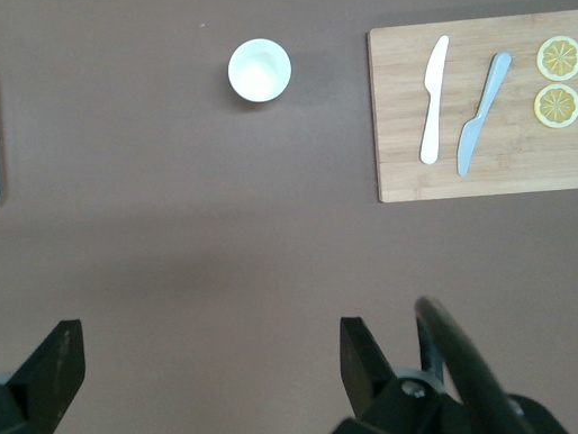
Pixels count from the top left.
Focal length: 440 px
Question: To bring the wooden cutting board at column 523, row 155 to the cup, should the robot move it toward the left or the right side of the image?
a) right
b) left
Answer: b) left

Question: Is the cup narrow enough to fit in a gripper that opens to 10 centimetres?
a) Yes
b) No
Answer: a) Yes

Question: On the screen, to get to the wooden cutting board at column 523, row 155, which vertical direction does the cup need to take?
a) up
b) down
Answer: b) down

